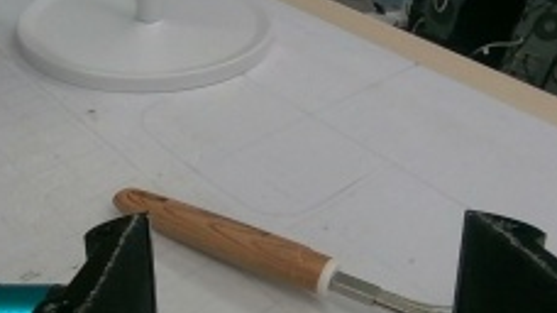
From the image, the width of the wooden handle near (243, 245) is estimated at eighteen millimetres.
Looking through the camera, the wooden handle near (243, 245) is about two hundred forty-three millimetres away.
